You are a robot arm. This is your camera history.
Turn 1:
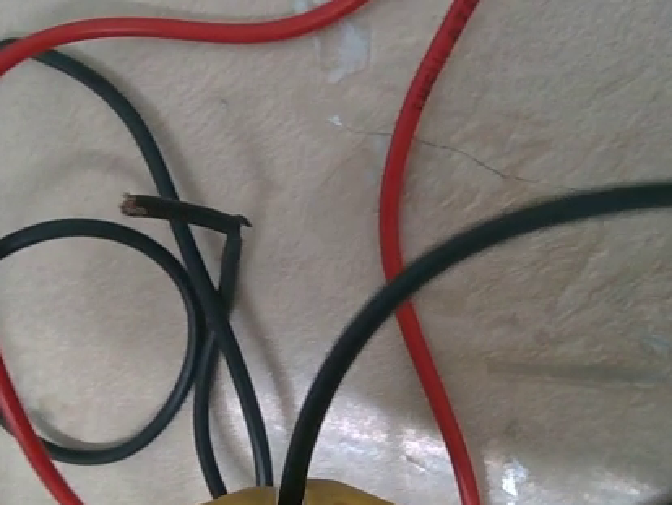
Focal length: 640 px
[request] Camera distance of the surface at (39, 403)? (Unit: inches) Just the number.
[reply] 5.5
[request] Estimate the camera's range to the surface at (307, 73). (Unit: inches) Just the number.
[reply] 4.2
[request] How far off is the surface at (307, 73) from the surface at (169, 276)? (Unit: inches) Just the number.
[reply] 1.8
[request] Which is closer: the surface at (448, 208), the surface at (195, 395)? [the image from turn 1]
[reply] surface at (448, 208)
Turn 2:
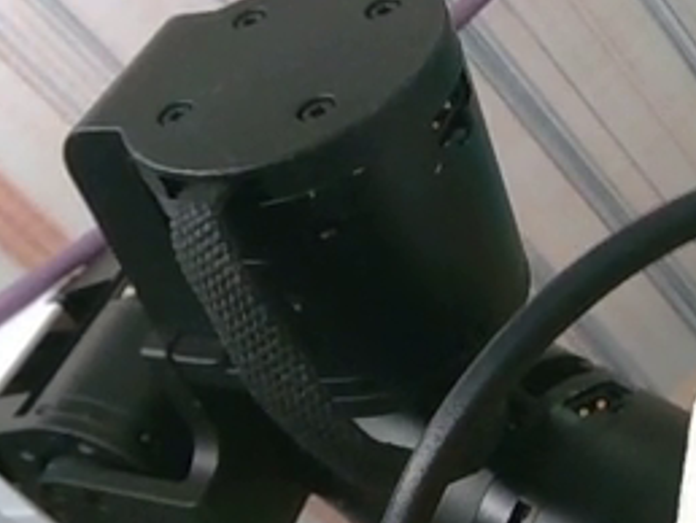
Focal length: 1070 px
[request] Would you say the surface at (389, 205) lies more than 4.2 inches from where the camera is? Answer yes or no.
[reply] yes
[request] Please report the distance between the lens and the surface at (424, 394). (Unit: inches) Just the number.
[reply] 7.1
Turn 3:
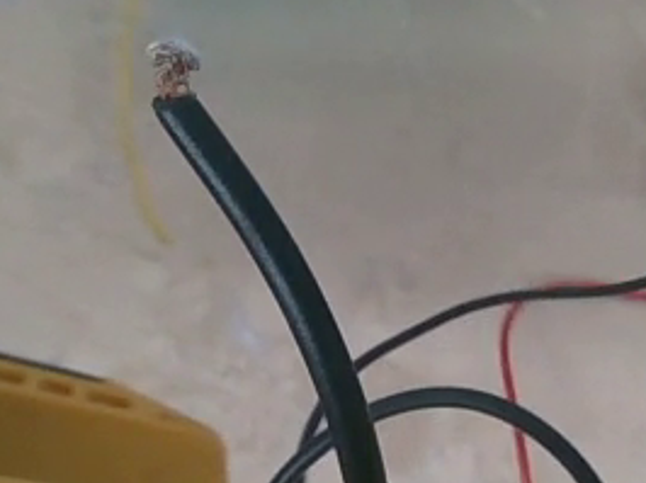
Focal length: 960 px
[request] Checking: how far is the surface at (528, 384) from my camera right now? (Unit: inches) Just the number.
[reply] 13.5
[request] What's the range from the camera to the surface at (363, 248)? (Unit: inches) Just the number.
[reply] 15.8
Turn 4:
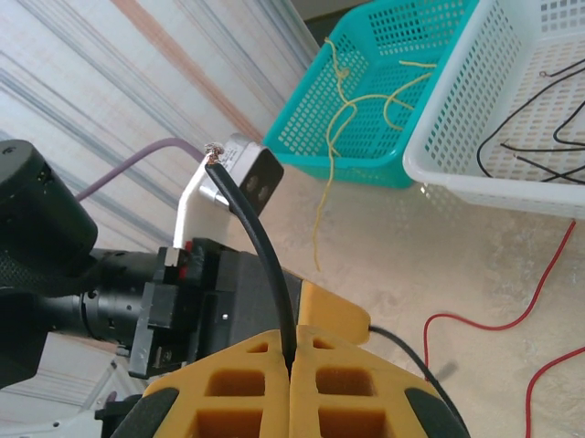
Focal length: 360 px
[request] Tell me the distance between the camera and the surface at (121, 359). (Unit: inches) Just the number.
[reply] 27.1
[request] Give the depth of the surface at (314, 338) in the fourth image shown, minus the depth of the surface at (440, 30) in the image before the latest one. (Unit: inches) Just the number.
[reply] -12.7
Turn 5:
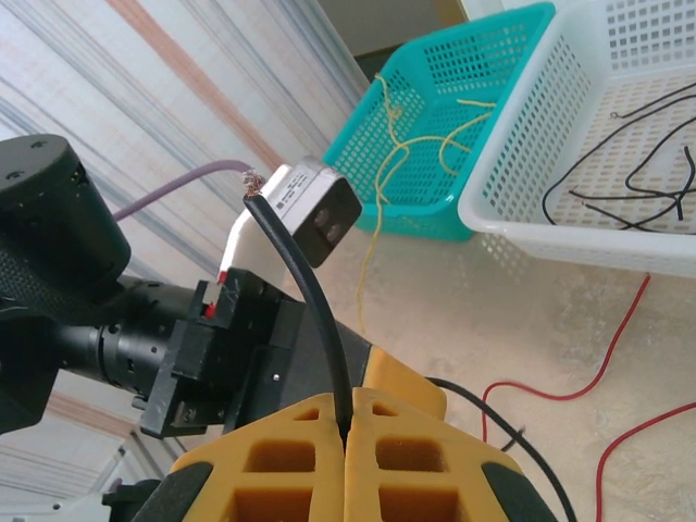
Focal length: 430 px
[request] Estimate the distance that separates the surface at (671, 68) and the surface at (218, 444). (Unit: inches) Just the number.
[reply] 24.8
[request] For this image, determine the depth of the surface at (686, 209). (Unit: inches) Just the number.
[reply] 15.4
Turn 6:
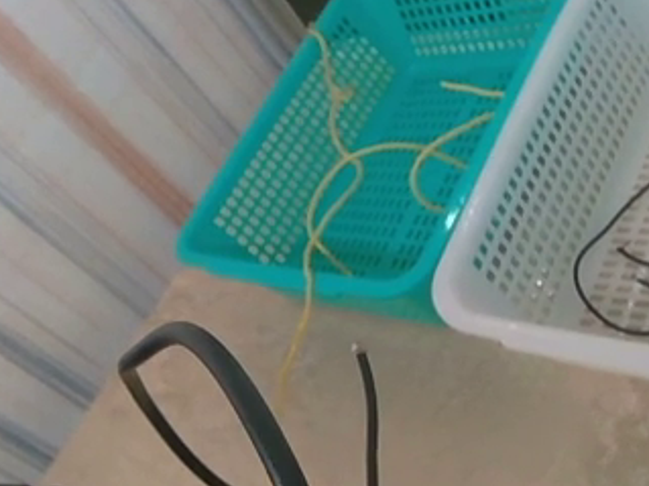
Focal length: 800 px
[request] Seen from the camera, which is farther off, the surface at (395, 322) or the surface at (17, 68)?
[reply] surface at (17, 68)
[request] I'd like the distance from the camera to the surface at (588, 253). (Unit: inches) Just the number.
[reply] 21.9
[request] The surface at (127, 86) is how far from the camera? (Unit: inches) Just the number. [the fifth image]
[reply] 24.8
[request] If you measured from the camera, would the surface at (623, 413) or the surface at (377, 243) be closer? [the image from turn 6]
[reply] surface at (623, 413)
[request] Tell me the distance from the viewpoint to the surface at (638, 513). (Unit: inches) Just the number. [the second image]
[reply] 6.6
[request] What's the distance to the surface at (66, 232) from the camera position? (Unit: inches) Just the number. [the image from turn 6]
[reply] 32.1
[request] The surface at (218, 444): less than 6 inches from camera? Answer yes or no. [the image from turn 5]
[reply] yes
